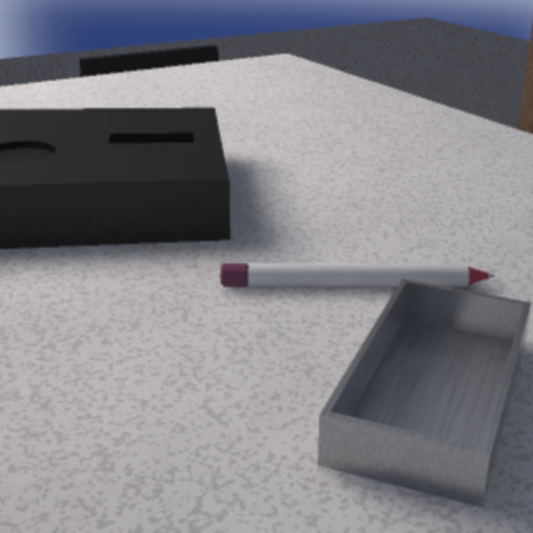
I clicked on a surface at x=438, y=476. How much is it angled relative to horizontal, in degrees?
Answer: 90
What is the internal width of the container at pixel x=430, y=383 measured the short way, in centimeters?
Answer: 3.7
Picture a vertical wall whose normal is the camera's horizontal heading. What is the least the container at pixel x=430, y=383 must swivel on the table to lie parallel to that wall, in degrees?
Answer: 67
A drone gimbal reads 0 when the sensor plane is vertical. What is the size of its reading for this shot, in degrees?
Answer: 26
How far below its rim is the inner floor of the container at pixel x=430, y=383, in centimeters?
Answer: 1.3
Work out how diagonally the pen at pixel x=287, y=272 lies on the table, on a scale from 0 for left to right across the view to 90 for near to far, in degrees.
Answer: 0
